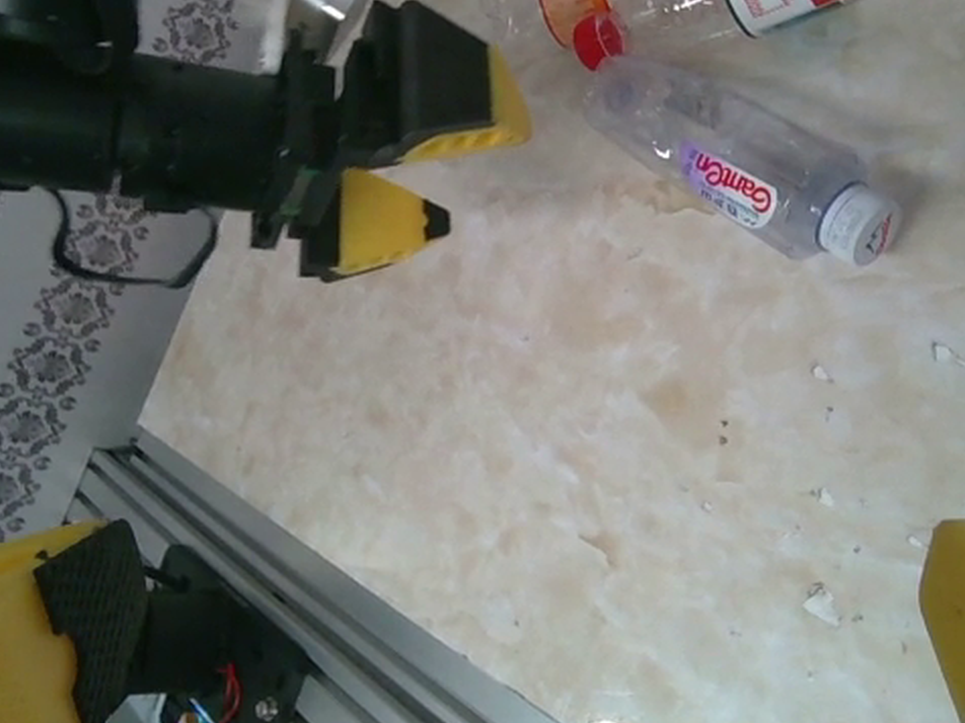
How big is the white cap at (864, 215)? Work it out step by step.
True span ≈ 3.2 cm
Endpoints: (839, 258), (879, 192)
Span in pixels = √((879 − 839)² + (258 − 192)²) = 77 px
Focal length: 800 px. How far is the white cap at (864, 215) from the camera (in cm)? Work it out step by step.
Depth = focal length × true span / span in pixels = 800 × 3.2 / 77 = 33.2 cm
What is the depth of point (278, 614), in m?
0.533
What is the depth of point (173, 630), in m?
0.509
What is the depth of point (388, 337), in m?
0.559
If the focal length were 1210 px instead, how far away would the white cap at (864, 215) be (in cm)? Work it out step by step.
Depth = focal length × true span / span in pixels = 1210 × 3.2 / 77 = 50.3 cm
